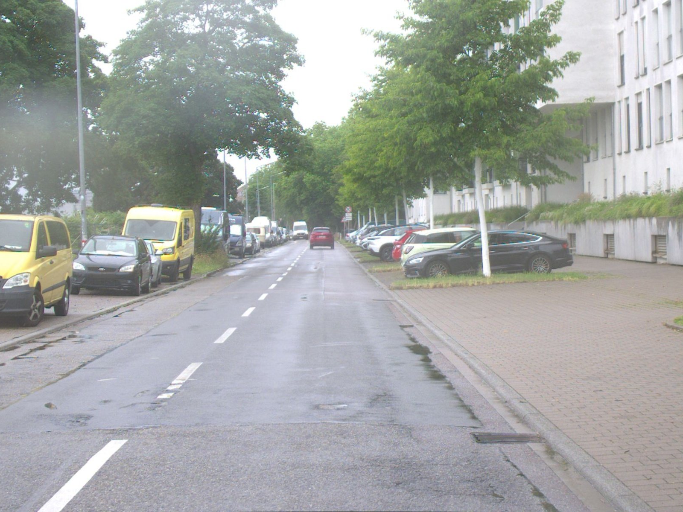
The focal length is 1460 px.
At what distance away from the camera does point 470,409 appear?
38.6 feet

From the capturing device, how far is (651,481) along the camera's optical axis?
835 cm

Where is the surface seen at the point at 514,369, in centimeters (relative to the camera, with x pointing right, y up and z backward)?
(172, -112, -1452)

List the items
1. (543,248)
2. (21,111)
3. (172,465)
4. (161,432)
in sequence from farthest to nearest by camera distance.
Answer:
(21,111) > (543,248) > (161,432) > (172,465)

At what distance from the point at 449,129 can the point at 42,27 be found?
43.6 metres

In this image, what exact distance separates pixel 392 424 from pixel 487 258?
29.5 metres

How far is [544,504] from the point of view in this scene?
7.95 m

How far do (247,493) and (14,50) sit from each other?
68.0 m

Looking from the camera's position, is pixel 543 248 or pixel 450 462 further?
pixel 543 248

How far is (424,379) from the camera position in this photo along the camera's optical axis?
552 inches

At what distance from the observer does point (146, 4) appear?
65.6 meters

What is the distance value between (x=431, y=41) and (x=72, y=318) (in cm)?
1556

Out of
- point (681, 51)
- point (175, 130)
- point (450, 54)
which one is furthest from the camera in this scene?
point (175, 130)

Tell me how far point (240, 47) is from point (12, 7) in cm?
2067

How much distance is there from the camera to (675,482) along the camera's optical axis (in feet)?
27.0

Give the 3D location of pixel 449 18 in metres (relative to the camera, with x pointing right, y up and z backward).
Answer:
(2.79, 6.11, -37.77)

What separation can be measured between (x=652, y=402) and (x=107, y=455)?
4.60 meters

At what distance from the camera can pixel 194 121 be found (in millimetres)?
61747

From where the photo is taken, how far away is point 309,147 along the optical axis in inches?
2654

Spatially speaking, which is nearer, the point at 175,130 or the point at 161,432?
the point at 161,432

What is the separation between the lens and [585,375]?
13842mm

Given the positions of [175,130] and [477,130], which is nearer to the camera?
[477,130]

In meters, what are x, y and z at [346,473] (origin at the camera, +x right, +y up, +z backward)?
(0.03, -1.29, -8.72)
